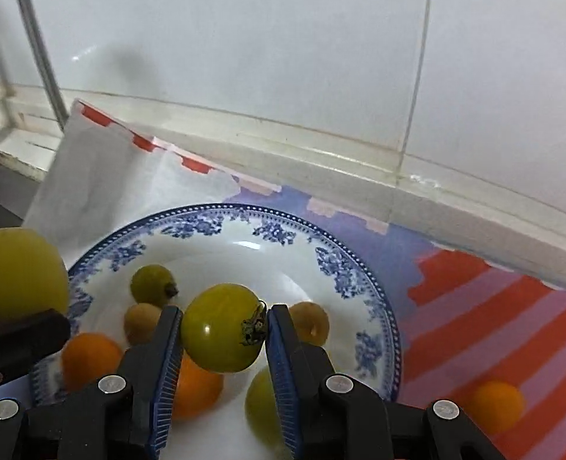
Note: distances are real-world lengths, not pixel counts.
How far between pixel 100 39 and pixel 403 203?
0.291 meters

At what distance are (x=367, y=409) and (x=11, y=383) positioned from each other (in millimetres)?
215

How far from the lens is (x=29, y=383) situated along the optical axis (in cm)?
15.7

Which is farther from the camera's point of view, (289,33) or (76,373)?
(289,33)

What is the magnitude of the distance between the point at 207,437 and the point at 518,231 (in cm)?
23.5

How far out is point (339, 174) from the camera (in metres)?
0.255

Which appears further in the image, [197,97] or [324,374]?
[197,97]

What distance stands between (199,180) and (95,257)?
0.101 meters

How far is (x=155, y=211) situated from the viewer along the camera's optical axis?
264mm

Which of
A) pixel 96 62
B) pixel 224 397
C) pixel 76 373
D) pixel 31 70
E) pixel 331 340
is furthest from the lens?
pixel 31 70

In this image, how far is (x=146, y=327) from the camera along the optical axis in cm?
18.2

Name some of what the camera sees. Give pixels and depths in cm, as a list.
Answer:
- blue-and-white plate (360, 284): 22.4 cm
- pale green fruit (263, 402): 14.5 cm
- patterned mat (513, 314): 21.7 cm
- small green tomato (219, 334): 10.3 cm

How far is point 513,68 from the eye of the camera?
0.165m

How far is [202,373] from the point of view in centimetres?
15.7

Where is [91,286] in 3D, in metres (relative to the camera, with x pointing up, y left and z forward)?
(-0.039, 0.126, 0.215)

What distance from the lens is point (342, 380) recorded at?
8.3cm

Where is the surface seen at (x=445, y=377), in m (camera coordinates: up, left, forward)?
(-0.088, -0.101, 0.190)

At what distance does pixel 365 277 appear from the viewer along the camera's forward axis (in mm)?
227
